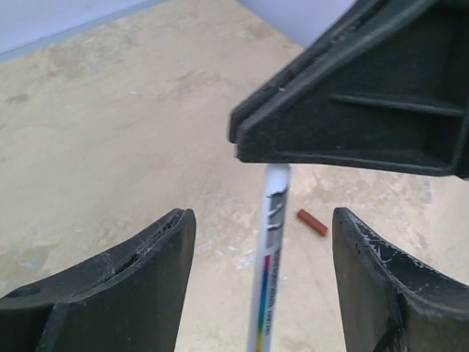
What's the left-right separation from the fingertips to the white pen at <278, 170> (cm)?
Close to 0.6 cm right.

How far forward of the tool tip is the white pen at <278, 170>, along the tool axis (cm)?
Approx. 1.1 cm.

